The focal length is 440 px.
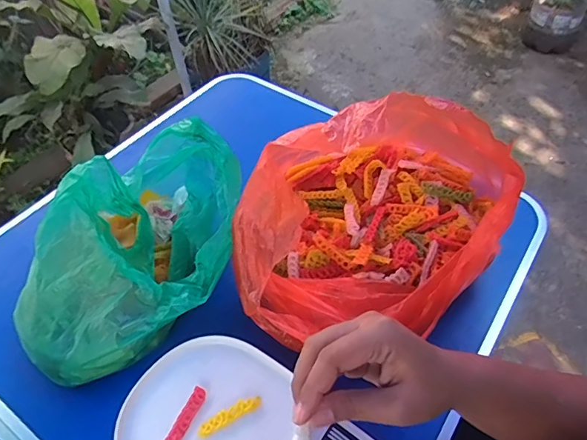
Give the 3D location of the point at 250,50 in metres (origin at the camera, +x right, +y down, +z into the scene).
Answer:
(-0.157, -0.631, 1.649)

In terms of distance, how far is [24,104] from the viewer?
4.384 feet

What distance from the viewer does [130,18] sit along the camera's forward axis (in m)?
1.528

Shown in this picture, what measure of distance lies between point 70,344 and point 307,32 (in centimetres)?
209.3

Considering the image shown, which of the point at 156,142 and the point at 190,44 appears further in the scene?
the point at 190,44

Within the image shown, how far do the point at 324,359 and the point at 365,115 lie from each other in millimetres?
212

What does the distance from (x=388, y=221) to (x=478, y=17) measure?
2.090 meters

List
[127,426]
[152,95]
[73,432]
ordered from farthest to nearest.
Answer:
[152,95]
[73,432]
[127,426]

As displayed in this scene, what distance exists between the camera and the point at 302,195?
0.557 metres

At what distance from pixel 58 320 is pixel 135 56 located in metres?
0.903

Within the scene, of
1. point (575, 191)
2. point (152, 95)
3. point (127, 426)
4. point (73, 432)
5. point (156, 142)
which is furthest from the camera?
point (152, 95)

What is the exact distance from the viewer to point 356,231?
19.34 inches

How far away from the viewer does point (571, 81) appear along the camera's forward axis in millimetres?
1855

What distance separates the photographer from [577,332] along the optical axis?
1.151 metres

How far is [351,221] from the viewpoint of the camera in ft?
1.663

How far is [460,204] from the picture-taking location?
1.678ft

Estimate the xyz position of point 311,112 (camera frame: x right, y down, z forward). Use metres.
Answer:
(0.032, -0.187, 0.760)

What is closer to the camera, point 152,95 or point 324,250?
point 324,250

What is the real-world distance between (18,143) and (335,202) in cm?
155.4

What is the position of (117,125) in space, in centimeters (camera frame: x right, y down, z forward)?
(-59.6, -32.1, 152.8)

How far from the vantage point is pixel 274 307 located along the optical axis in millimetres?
458

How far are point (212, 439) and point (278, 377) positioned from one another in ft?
0.256

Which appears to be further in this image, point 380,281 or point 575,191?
point 575,191
